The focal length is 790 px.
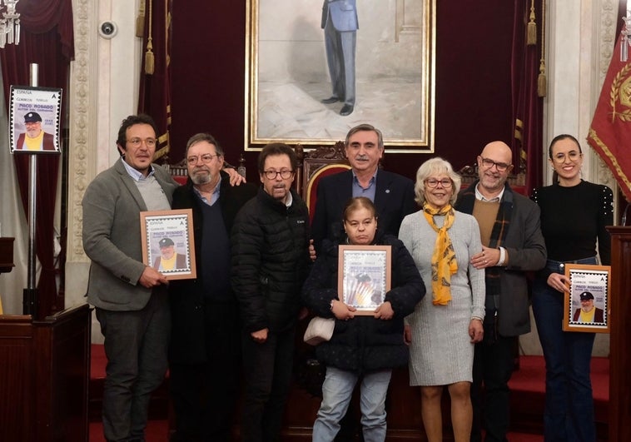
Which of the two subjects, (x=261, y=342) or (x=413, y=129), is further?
(x=413, y=129)

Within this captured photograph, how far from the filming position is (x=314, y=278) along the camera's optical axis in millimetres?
3605

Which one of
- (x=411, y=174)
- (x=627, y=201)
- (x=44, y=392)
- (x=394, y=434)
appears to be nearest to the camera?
(x=44, y=392)

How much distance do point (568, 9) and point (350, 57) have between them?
1811mm

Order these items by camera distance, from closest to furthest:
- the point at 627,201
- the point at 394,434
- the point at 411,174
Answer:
the point at 394,434 < the point at 627,201 < the point at 411,174

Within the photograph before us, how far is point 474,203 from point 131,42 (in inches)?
146

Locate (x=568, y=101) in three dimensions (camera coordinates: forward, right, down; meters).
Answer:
(6.29, 2.00, -0.95)

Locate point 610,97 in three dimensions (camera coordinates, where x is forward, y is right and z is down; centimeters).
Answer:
(581, 216, -90)

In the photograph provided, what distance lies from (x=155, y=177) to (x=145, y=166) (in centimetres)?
14

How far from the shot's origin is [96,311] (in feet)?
12.2

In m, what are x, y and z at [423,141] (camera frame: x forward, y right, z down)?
(6.82, 0.93, -0.69)

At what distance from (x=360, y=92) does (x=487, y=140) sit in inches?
46.1

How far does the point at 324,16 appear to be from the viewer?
6840mm

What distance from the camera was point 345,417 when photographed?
398 centimetres

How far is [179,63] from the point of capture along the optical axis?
6941 mm

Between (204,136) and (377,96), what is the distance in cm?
326

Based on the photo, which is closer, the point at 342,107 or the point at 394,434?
the point at 394,434

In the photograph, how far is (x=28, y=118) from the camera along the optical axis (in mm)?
4180

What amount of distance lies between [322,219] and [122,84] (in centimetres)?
310

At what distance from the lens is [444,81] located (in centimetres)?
686

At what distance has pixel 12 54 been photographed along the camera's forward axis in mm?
6262

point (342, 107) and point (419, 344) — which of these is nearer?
point (419, 344)

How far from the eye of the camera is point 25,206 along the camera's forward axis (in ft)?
20.9
